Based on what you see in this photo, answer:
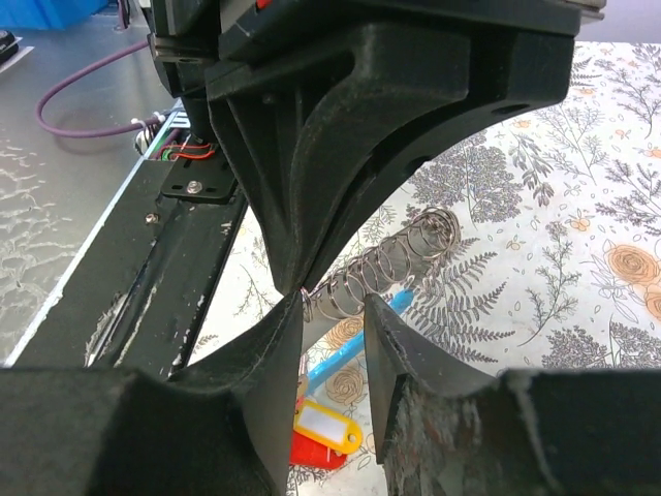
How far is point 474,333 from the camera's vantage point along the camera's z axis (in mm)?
296

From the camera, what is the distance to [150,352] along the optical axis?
297mm

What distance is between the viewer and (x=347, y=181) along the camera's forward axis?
0.11 meters

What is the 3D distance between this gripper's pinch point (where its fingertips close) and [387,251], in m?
0.05

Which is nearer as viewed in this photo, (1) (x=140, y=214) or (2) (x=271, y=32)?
(2) (x=271, y=32)

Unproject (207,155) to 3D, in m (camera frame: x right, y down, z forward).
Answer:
(-0.130, -0.099, 0.411)

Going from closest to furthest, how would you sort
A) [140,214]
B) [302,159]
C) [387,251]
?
[302,159], [387,251], [140,214]

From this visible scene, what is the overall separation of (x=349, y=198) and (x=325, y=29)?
5.7 centimetres

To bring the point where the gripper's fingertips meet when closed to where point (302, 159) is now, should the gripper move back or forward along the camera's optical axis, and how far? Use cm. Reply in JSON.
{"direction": "back", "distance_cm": 5.7}

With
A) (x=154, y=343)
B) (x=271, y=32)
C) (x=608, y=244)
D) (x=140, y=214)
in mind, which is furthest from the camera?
(x=140, y=214)

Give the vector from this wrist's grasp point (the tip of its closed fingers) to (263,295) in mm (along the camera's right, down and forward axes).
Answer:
(-55, 15, 173)

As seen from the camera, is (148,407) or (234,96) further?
(234,96)

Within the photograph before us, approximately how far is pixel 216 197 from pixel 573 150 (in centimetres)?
36.1

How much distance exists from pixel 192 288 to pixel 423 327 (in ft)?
0.61

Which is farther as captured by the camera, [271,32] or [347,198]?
[347,198]

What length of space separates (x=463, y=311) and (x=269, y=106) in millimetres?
235

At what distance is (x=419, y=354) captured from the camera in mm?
88

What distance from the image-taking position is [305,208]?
114 millimetres

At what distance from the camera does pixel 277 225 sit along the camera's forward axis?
0.15 meters

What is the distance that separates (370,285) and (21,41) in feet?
2.38

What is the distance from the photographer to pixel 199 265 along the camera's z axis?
0.34 meters

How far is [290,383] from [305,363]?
0.18 m

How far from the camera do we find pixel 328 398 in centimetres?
27.2

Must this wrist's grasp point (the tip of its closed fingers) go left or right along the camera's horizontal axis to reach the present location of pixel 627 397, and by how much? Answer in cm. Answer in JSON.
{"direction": "right", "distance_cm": 2.5}

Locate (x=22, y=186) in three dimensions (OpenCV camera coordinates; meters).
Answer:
(-0.319, -0.068, 0.409)

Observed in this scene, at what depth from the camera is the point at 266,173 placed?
0.433 ft

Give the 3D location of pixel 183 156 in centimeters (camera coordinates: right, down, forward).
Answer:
(-15.6, -9.9, 41.5)
